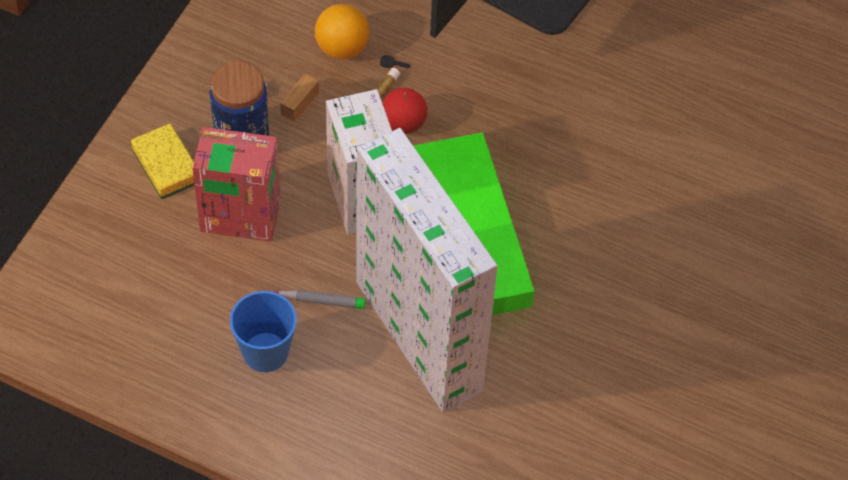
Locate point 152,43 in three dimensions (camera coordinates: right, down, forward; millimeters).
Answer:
(-515, -373, 3804)

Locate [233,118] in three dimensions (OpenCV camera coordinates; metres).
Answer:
(-0.242, -0.154, 2.550)

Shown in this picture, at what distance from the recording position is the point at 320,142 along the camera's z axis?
8.710ft

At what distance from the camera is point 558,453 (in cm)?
242.2

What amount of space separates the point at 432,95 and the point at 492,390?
1.486 ft

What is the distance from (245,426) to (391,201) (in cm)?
36.6

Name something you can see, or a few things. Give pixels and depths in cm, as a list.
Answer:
- box (423, 269): 226.2 cm
- cup (263, 329): 248.8 cm

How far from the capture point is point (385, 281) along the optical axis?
242.1cm

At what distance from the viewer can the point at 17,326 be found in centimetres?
249.3

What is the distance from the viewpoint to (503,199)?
256.7cm

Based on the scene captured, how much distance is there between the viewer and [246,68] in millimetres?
2554

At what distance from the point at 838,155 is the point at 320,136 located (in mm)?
689

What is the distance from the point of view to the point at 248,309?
2.448 m

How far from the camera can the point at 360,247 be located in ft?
8.052

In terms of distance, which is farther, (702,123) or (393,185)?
(702,123)

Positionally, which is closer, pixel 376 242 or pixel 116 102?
pixel 376 242

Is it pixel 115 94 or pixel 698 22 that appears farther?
pixel 115 94

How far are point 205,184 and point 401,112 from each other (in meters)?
0.297
